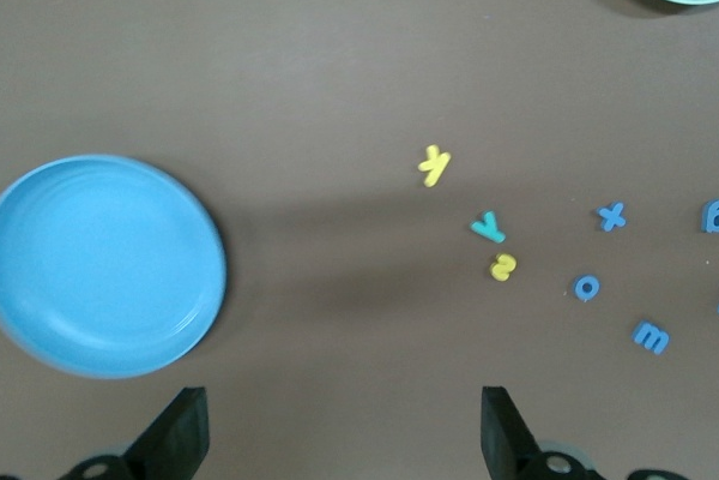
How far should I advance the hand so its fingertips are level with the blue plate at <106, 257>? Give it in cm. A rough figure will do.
Estimated 25 centimeters.
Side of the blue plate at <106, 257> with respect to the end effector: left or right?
Left, no doubt.
